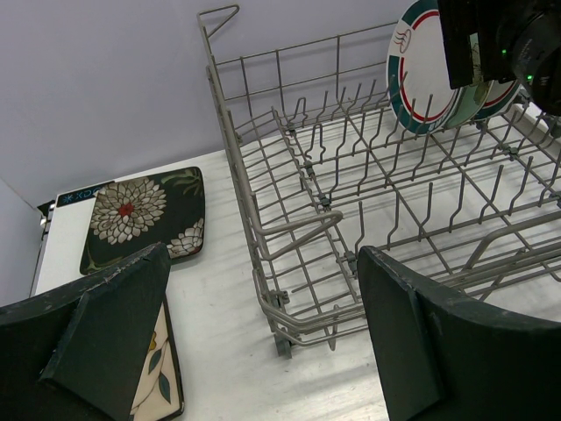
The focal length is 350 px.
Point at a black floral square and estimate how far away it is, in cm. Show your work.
Position in the image: (143, 210)
Opposite edges: (90, 229), (205, 209)
Span in pixels = √((205 − 90)² + (229 − 209)²) = 117 px
Actual span ≈ 19.4 cm
Distance = focal length × actual span ÷ span in pixels = 350 × 19.4 ÷ 117 = 58.0 cm
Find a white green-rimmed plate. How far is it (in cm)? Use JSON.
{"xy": [415, 67], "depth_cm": 56.7}
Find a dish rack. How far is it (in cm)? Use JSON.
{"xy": [460, 202], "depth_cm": 49.9}
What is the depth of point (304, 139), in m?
0.641
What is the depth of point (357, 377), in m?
0.392
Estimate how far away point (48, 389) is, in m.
0.073
